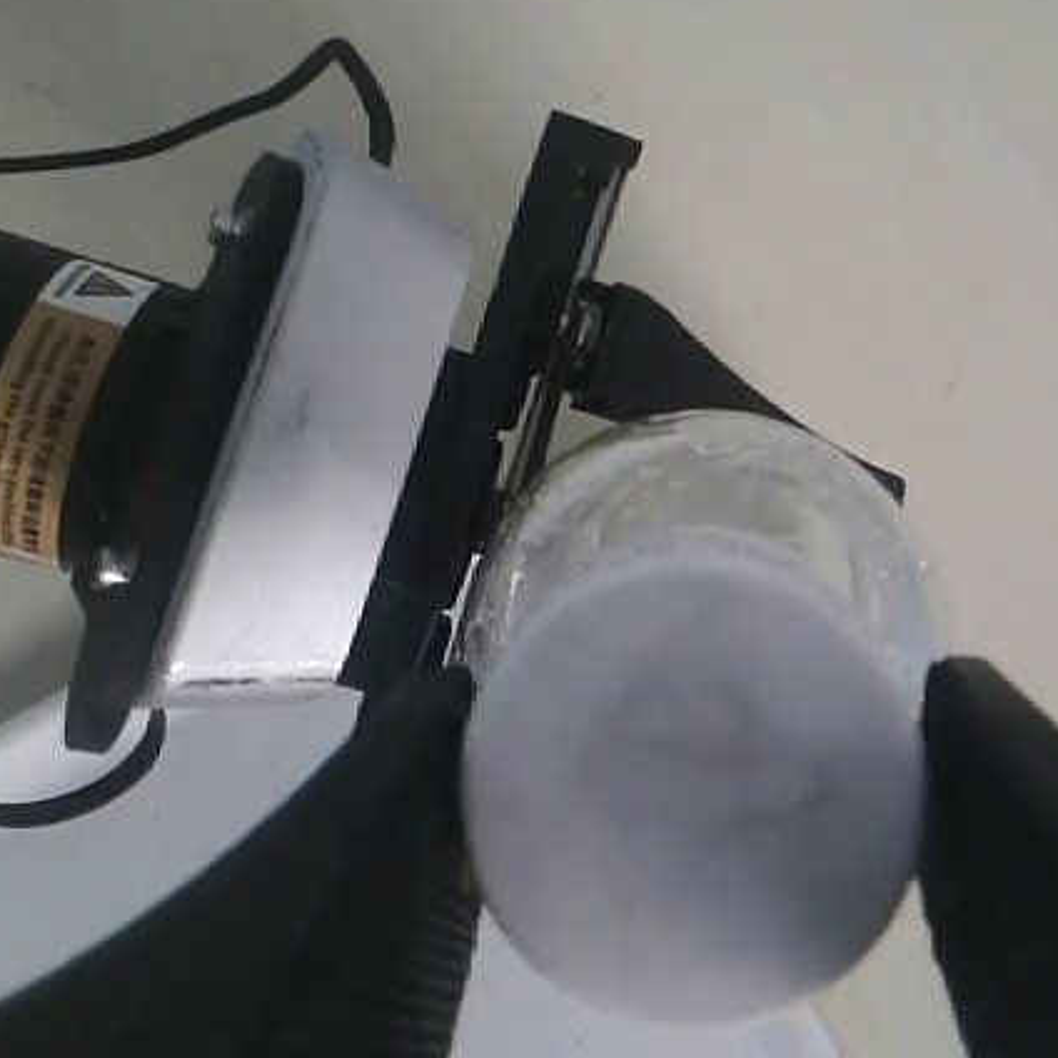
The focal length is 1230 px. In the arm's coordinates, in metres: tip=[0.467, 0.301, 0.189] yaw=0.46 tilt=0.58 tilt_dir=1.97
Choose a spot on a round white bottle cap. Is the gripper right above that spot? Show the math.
Round white bottle cap: at (689, 822)
Going straight down, the gripper lands at: (701, 754)
Offset right in the picture ≈ -0.002 m
Offset up in the picture ≈ -0.004 m
Picture right, in the arm's axes = (cos(yaw), sin(yaw)) = (cos(0.46), sin(0.46)) = (0.896, 0.444)
Picture up, in the arm's axes = (-sin(yaw), cos(yaw)) = (-0.444, 0.896)
Move = offset right · picture right + offset up · picture up = -0.002 · (0.896, 0.444) + (-0.004) · (-0.444, 0.896) = (0.000, -0.004) m
Target = tip + move = (0.467, 0.301) + (0.000, -0.004) = (0.467, 0.297) m
Distance to move = √(0.000² + (-0.004)²) = 0.004 m
Lined up (within 0.02 m)? 0.004 < 0.02, so yes
